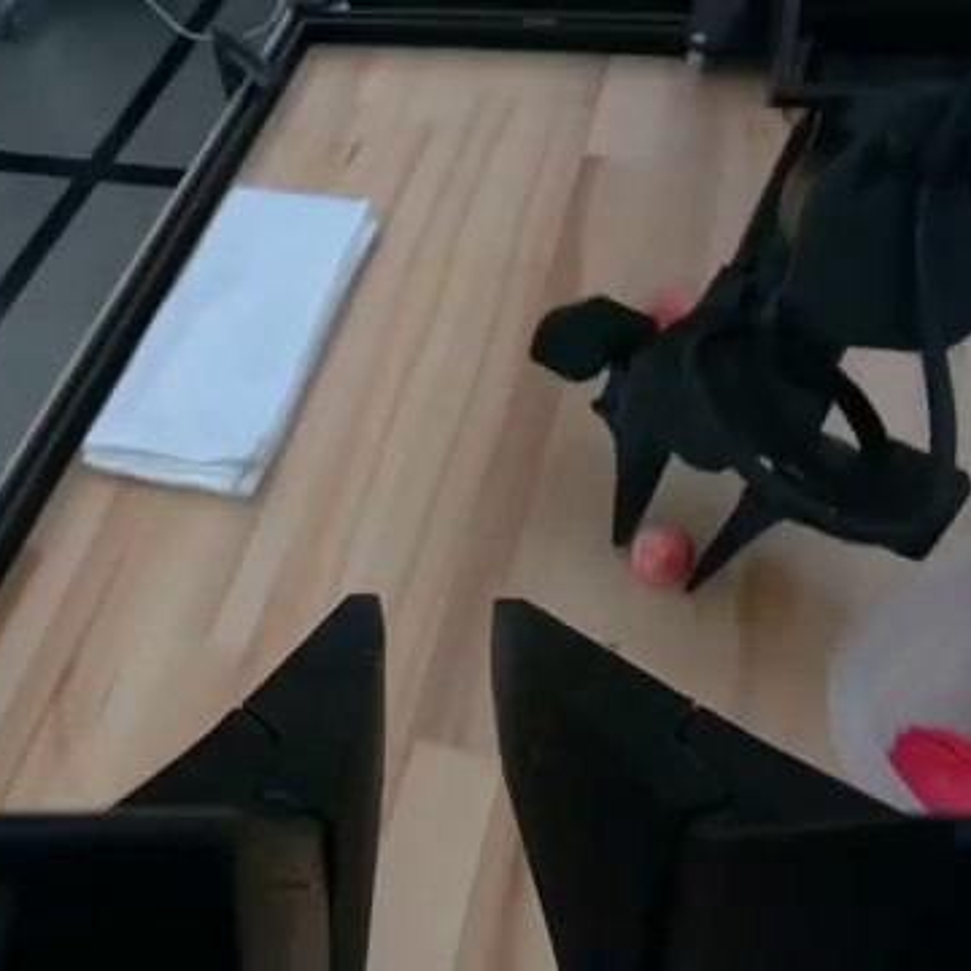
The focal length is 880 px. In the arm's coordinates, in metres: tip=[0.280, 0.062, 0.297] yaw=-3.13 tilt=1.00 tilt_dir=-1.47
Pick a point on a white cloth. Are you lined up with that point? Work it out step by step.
White cloth: pixel (198, 414)
Where the gripper would land if lowered straight down: below the image
Offset right in the image ≈ -0.147 m
Offset up in the image ≈ 0.305 m
Image right, in the arm's axes = (cos(yaw), sin(yaw)) = (cos(-3.13), sin(-3.13)) = (-1.000, -0.012)
Image up, in the arm's axes = (-sin(yaw), cos(yaw)) = (0.012, -1.000)
Move = offset right * image right + offset up * image up = -0.147 * (-1.000, -0.012) + 0.305 * (0.012, -1.000) = (0.151, -0.303) m
New position = tip + move = (0.280, 0.062) + (0.151, -0.303) = (0.431, -0.241) m
Distance to move = sqrt(0.151^2 + (-0.303)^2) = 0.339 m
Lined up (within 0.02 m)? 0.339 >= 0.02, so no
